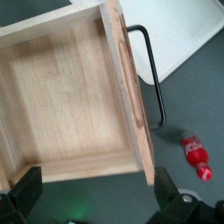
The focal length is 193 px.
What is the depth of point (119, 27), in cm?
26.1
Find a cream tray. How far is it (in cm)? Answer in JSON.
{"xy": [170, 30], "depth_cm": 52.0}
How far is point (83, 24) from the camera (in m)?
0.366
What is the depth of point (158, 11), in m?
0.517
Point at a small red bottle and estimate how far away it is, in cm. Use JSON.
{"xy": [195, 154], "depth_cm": 44.7}
